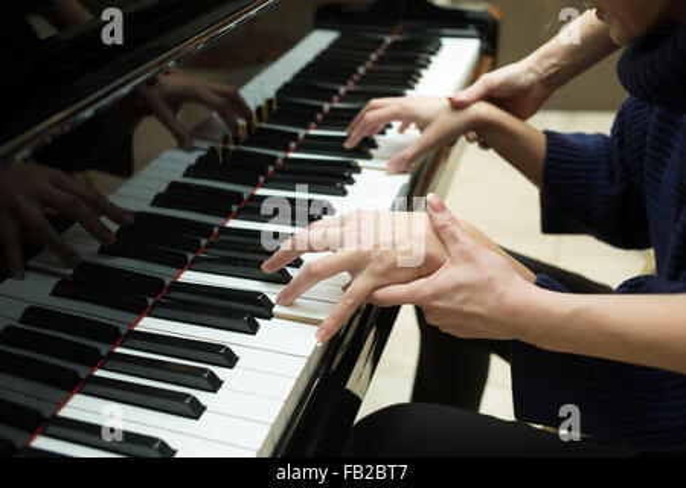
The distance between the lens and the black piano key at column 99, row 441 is 66.0 cm.
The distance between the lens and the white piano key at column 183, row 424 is 67.5 cm.
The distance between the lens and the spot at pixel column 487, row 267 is 75.1 cm.
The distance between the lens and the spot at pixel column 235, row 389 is 70.0 cm.
